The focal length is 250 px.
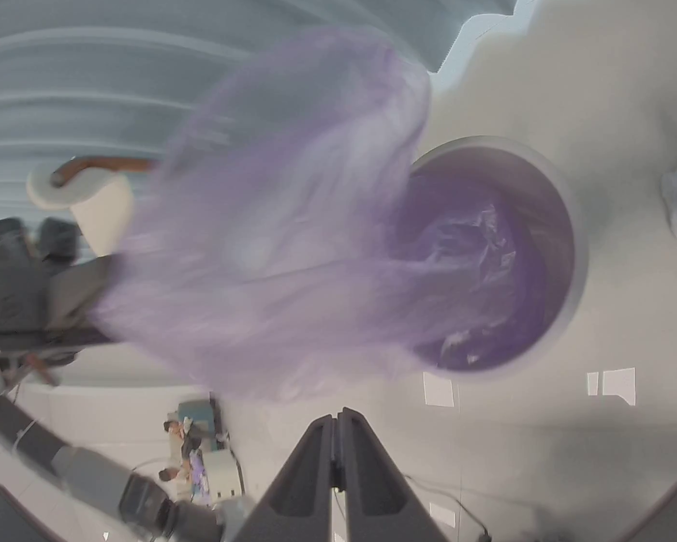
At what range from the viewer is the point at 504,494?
285mm

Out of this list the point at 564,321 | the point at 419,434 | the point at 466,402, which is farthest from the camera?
the point at 419,434

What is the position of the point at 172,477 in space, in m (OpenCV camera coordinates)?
(-2.175, 2.607, 2.225)

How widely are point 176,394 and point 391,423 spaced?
352.2 centimetres

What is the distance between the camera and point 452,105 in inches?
18.67

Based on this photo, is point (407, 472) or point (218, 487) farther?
point (218, 487)

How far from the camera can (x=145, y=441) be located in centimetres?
248.5

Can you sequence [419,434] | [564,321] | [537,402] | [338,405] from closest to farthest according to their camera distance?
[564,321], [537,402], [419,434], [338,405]

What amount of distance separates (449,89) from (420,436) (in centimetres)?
78.1

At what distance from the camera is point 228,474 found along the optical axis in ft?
6.38

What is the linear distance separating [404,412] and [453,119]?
26.06 inches

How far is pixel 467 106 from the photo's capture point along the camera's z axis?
1.445 feet

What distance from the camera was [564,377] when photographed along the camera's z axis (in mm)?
266

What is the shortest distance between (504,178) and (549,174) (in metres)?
0.09

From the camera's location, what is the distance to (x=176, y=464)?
2.43 m

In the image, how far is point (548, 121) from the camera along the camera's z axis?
30.7 cm

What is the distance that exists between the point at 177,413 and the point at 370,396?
3382 mm

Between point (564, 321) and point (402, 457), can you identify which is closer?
point (564, 321)

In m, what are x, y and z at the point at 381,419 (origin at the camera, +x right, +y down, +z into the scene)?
(0.109, 0.377, 0.568)

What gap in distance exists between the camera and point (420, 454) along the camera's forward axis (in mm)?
453

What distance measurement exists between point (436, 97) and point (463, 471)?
815 mm

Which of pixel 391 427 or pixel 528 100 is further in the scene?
pixel 391 427

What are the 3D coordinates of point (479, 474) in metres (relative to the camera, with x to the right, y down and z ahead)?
(0.263, 0.373, 0.335)
